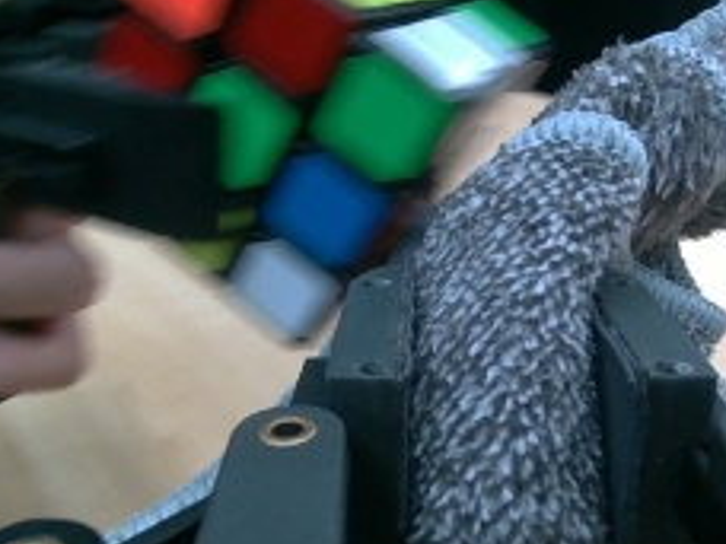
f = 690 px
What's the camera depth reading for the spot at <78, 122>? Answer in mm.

114

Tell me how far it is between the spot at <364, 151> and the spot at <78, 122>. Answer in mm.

46

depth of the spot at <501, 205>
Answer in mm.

89

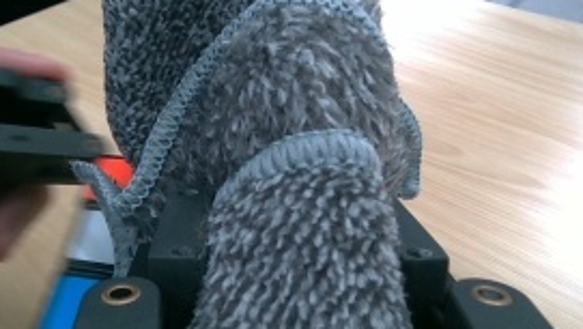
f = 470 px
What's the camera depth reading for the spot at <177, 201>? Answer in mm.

87

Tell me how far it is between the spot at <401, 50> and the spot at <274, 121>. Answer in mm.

365

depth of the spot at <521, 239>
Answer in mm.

261

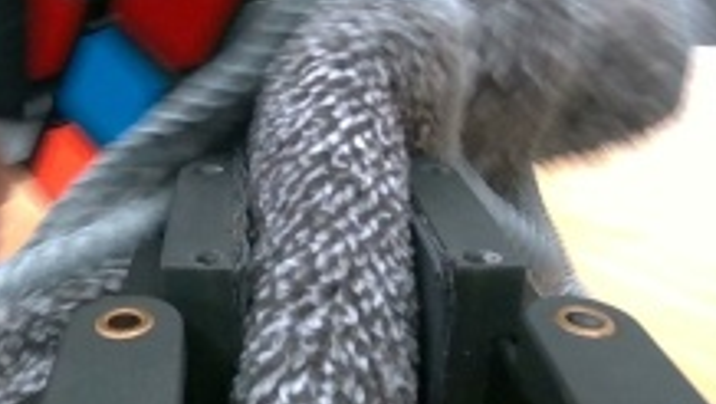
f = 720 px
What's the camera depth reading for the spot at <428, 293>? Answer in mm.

80

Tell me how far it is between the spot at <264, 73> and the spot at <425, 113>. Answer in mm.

23

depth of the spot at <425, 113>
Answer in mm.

99

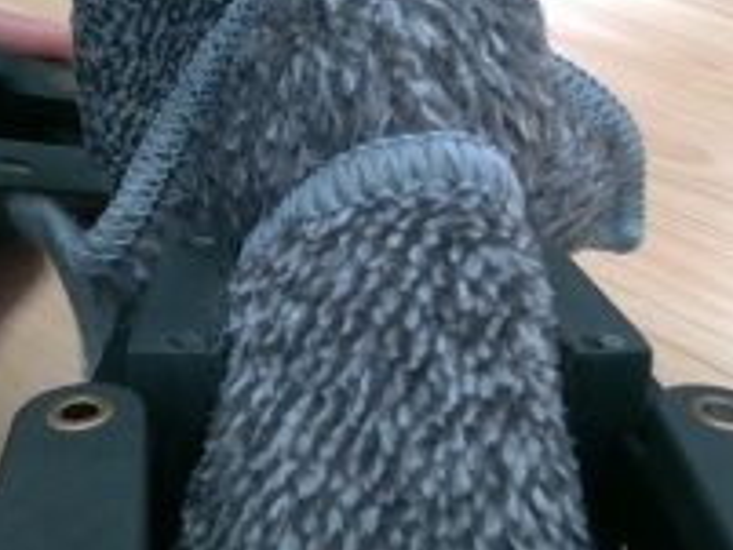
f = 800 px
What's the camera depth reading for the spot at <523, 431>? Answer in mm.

64

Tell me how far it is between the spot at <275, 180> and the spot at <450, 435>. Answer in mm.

33

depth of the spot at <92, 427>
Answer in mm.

65

